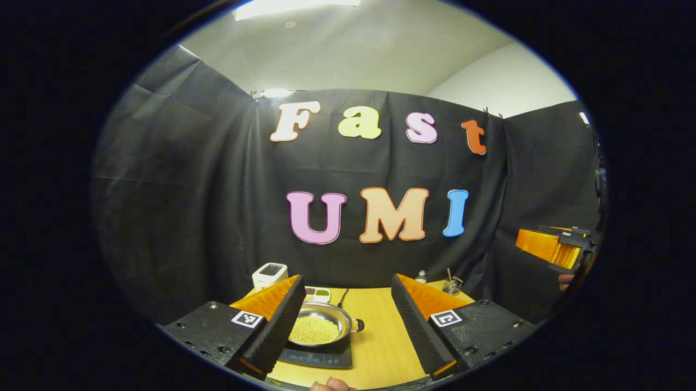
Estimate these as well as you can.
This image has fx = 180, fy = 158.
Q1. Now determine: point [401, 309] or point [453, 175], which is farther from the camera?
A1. point [453, 175]

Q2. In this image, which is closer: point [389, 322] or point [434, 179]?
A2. point [389, 322]

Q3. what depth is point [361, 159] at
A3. roughly 82.2 centimetres

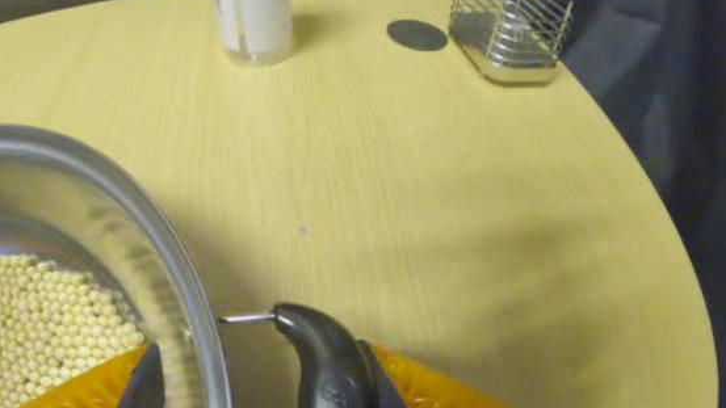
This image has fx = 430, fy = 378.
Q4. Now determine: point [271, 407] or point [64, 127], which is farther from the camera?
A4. point [64, 127]

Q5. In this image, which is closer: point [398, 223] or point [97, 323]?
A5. point [97, 323]

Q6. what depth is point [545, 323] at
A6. roughly 20.4 centimetres

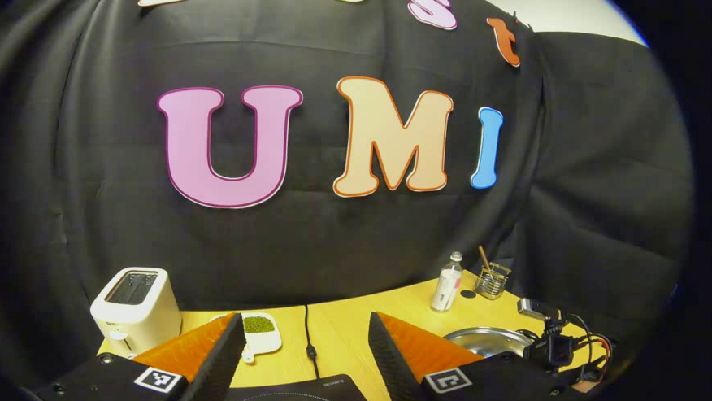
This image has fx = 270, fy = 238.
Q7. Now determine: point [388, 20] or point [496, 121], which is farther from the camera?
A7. point [496, 121]

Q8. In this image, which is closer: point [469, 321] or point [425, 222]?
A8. point [469, 321]

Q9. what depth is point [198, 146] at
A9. roughly 43.7 centimetres

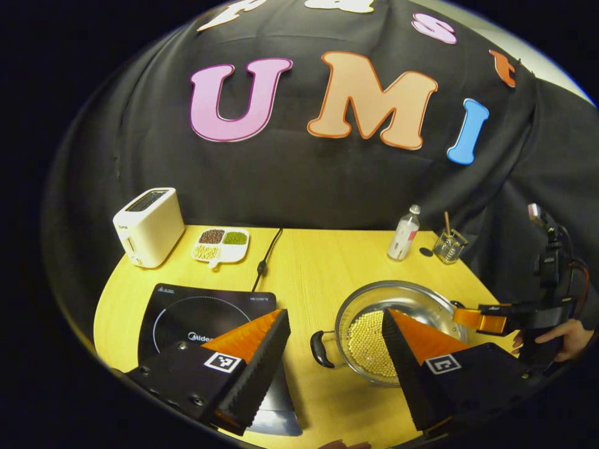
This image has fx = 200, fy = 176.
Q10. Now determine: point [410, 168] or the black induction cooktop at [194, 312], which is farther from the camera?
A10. point [410, 168]

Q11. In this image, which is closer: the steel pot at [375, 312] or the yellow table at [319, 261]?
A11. the steel pot

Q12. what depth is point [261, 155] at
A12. roughly 50.0 centimetres

